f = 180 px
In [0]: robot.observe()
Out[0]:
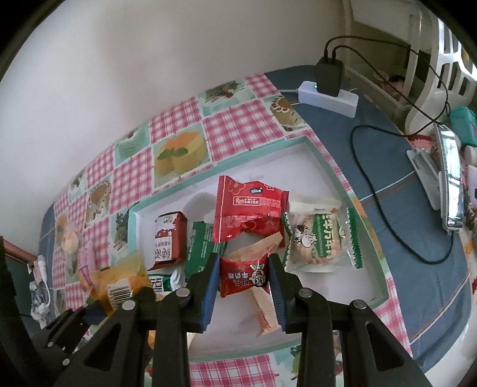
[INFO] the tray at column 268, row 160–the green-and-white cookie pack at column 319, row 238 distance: 5 inches.
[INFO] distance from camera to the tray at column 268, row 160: 10 inches.
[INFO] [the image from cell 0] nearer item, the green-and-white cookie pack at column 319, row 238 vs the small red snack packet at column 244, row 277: The small red snack packet.
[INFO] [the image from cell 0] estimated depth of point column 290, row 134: 11 inches.
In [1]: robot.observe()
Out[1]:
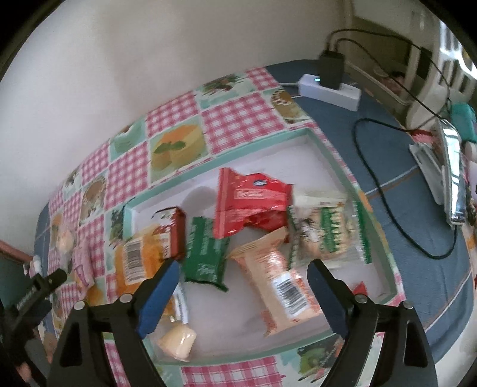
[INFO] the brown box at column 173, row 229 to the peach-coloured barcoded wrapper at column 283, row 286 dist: 5 inches.
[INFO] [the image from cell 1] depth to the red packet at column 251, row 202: 7 inches.
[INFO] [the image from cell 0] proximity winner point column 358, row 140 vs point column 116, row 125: Point column 358, row 140.
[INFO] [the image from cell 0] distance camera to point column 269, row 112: 12 inches.
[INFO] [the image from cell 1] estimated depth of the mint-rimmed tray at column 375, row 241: 6 inches.
